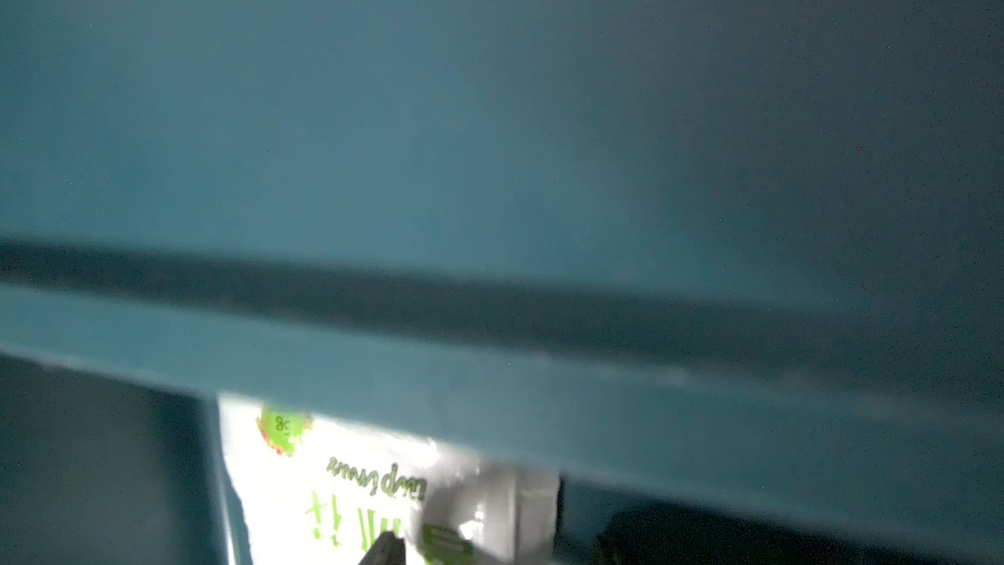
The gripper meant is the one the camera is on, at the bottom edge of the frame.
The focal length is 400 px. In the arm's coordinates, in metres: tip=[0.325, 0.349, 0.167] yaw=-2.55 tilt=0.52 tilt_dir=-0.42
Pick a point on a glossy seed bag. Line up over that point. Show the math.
Glossy seed bag: pixel (330, 481)
Going straight down, the gripper lands at: (489, 554)
Offset right in the image ≈ -0.045 m
Offset up in the image ≈ 0.011 m
Image right, in the arm's axes = (cos(yaw), sin(yaw)) = (cos(-2.55), sin(-2.55)) = (-0.830, -0.558)
Image up, in the arm's axes = (-sin(yaw), cos(yaw)) = (0.558, -0.830)
Move = offset right × image right + offset up × image up = -0.045 × (-0.830, -0.558) + 0.011 × (0.558, -0.830) = (0.043, 0.016) m
Goal = tip + move = (0.325, 0.349) + (0.043, 0.016) = (0.368, 0.365) m
Distance to move = √(0.043² + 0.016²) = 0.046 m
Already lined up (within 0.02 m)? 0.046 ≥ 0.02, so no
